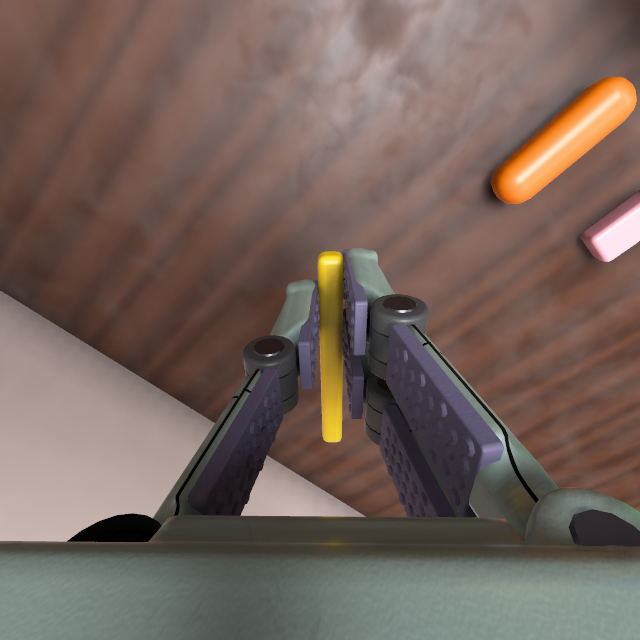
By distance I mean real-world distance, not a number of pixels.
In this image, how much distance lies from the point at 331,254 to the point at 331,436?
94 mm

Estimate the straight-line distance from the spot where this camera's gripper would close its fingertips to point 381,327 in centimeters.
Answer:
4.6

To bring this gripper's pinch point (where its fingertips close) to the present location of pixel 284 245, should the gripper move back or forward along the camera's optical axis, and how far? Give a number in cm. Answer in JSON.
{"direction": "forward", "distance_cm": 14.8}

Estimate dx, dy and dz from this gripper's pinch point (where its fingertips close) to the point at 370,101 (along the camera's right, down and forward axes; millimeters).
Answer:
(30, -146, 99)

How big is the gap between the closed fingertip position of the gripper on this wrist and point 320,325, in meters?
0.012

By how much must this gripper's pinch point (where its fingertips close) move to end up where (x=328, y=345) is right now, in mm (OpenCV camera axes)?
(-1, 11, 15)

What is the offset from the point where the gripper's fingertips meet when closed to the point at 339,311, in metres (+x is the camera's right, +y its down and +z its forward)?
(0.004, -0.003, 0.007)

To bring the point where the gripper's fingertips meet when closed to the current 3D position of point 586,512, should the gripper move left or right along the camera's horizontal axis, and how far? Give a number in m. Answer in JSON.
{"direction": "right", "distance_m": 0.026}

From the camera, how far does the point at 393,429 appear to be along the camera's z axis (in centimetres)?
8.8

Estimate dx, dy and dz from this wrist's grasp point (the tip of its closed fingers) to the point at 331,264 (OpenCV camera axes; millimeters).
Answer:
(0, -20, -3)

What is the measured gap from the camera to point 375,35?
212 mm

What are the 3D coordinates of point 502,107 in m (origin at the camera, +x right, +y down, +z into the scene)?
(0.123, -0.143, 0.229)

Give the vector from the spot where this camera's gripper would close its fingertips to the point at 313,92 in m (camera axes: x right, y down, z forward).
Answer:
(-0.009, -0.151, 0.097)

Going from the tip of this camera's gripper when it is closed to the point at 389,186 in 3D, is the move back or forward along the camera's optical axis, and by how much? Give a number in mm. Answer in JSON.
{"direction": "forward", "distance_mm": 124}

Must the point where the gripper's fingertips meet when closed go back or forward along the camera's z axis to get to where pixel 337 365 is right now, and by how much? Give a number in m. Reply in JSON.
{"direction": "forward", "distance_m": 0.020}

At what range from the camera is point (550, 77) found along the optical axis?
0.724ft

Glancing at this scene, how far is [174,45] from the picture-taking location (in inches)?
8.52

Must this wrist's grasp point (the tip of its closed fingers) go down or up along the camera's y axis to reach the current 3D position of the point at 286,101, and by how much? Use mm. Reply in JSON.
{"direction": "up", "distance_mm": 147}
